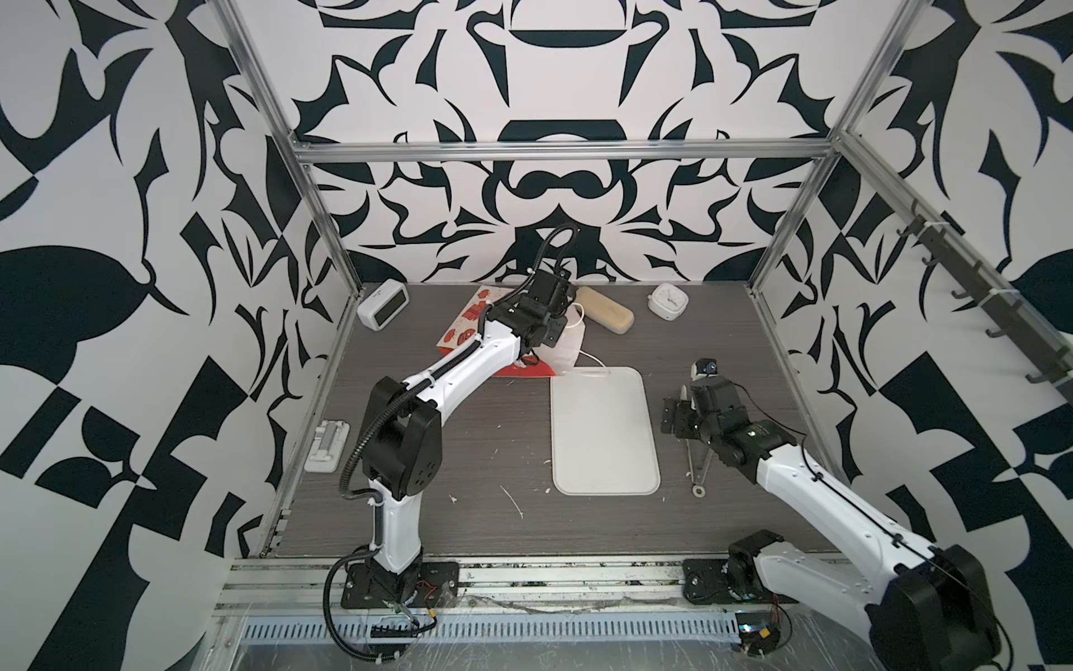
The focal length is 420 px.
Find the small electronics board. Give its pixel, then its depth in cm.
(759, 633), 71.0 cm
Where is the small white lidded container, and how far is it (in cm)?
(668, 301), 114.8 cm
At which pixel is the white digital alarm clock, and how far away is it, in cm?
(387, 302), 109.5 cm
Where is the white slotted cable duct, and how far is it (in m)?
(592, 625), 0.715 m
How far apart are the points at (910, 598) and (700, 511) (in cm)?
46.6
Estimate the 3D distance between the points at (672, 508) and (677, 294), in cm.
56.6
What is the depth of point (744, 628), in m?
0.727
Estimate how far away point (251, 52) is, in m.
0.796
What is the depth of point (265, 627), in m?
0.713
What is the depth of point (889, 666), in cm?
43.5
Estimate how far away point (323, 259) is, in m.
1.133
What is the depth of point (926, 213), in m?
0.716
